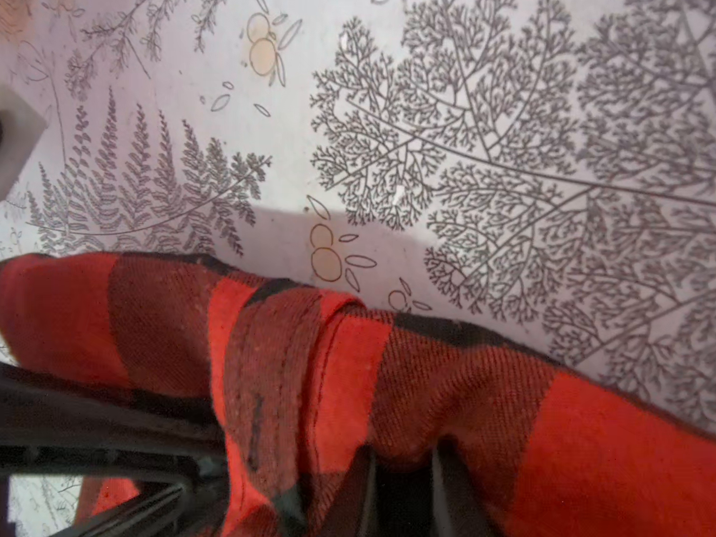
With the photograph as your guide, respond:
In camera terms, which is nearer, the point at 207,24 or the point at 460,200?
the point at 460,200

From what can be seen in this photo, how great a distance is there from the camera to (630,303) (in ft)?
0.255

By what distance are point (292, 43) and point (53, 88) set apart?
0.133 metres

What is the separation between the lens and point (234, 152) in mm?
132

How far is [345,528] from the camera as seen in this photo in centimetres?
7.2

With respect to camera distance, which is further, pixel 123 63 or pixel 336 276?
pixel 123 63

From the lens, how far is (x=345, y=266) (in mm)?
116

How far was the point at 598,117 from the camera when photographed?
7.4 cm

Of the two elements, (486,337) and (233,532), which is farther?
(233,532)

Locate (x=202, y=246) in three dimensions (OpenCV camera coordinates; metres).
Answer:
(-0.055, -0.008, 0.149)

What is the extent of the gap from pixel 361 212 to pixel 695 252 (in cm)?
7.6

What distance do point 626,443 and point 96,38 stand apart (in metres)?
0.210

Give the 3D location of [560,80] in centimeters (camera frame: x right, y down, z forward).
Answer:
(4.3, -3.7, 7.7)

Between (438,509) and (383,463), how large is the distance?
0.059ft

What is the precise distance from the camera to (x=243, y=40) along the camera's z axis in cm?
12.1

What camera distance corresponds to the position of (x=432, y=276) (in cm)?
10.2

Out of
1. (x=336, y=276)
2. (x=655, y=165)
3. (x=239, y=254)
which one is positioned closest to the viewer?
(x=655, y=165)

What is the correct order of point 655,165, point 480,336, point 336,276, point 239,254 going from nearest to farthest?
point 655,165, point 480,336, point 336,276, point 239,254

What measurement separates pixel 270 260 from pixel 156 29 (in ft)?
0.282

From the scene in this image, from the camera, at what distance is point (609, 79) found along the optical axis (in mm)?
72

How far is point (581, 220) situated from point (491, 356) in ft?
0.111

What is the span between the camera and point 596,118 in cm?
7.5

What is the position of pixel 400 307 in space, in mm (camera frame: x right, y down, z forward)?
(12, 10, 109)
